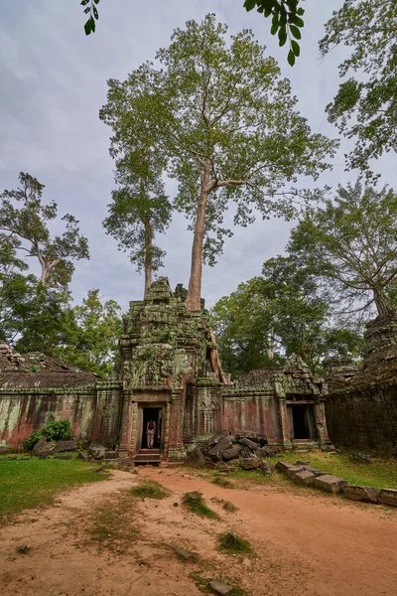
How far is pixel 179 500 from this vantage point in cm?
639

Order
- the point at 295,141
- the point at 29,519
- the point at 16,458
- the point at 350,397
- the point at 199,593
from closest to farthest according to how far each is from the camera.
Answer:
the point at 199,593 < the point at 29,519 < the point at 16,458 < the point at 350,397 < the point at 295,141

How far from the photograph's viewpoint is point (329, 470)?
9.52 meters

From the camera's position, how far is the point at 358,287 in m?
22.5

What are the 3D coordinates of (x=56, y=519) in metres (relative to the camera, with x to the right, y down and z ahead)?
(-2.15, 3.33, 4.67)

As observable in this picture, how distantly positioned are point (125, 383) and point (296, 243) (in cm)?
1933

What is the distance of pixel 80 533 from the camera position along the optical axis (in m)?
4.19

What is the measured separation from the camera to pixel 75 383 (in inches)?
625

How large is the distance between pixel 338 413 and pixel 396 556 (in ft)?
38.8

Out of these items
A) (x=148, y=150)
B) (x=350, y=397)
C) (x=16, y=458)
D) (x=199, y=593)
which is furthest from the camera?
(x=148, y=150)

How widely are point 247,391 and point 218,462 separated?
11.7 ft

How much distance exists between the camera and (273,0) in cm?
270

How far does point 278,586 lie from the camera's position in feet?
10.9

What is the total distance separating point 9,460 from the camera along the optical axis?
31.3 feet

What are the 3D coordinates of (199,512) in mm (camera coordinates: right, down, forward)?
(27, 3895, 5645)

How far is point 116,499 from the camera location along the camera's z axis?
5914mm

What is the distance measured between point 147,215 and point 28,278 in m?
10.6

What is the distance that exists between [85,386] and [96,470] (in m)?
5.17

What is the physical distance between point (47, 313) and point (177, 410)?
16860mm

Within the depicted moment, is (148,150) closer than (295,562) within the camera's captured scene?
No

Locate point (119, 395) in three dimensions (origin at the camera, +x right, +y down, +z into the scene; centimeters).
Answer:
(-312, 387, 1227)

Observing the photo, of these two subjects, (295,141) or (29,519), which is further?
(295,141)

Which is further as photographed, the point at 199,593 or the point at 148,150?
the point at 148,150
